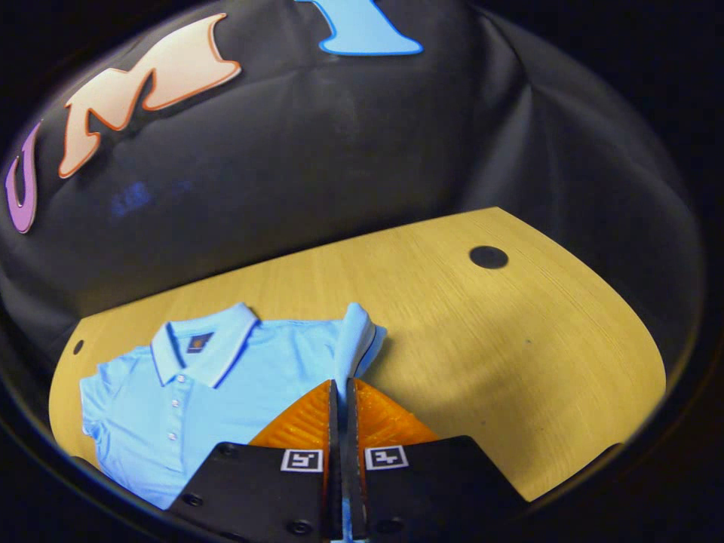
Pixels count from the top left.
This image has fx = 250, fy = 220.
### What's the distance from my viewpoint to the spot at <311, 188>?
328 millimeters

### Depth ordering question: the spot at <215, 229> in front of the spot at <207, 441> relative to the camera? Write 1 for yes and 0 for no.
0

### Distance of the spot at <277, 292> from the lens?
304 millimeters

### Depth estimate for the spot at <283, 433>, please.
74 millimeters

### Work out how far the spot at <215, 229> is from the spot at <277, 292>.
152 millimeters

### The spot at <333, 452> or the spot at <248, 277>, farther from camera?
The spot at <248, 277>

